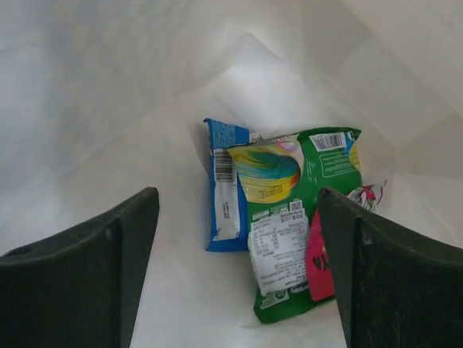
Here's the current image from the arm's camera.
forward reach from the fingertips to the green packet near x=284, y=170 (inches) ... 3.4
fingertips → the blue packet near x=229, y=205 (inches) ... 5.0
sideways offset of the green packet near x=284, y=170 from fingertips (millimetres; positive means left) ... -40
